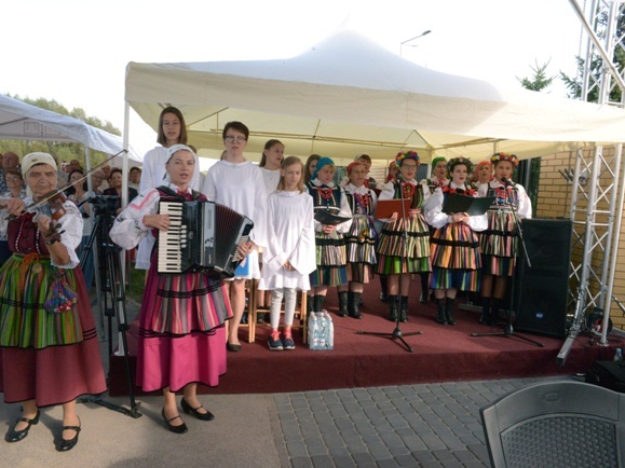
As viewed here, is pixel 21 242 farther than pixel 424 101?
No

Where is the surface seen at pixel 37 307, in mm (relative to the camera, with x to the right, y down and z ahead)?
(-1683, 452, 2685)

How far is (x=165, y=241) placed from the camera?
2.72 m

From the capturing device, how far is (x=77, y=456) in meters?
2.79

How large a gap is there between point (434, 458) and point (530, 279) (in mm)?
2809

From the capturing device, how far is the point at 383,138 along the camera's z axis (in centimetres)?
813

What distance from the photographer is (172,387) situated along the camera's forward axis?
9.82ft

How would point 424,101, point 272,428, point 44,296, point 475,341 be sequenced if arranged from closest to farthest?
point 44,296, point 272,428, point 424,101, point 475,341

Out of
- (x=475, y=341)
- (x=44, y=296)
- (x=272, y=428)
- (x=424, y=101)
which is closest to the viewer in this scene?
(x=44, y=296)

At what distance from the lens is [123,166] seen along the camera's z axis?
3376 mm

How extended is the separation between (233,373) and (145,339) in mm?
1034

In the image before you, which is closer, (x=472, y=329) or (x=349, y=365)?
(x=349, y=365)

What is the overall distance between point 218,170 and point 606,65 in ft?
13.7

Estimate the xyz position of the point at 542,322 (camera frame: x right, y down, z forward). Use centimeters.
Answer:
(256, 99, 492)

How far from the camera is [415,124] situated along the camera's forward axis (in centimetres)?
387

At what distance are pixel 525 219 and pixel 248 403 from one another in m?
3.65

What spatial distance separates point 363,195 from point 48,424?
146 inches

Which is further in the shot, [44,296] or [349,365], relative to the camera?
[349,365]

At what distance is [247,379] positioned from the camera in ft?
12.4

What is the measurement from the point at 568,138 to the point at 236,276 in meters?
3.30

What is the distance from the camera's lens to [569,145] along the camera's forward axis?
5.02m

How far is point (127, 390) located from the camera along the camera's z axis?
358cm

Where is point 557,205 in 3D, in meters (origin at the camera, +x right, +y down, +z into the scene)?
(3.53, -0.41, 6.37)
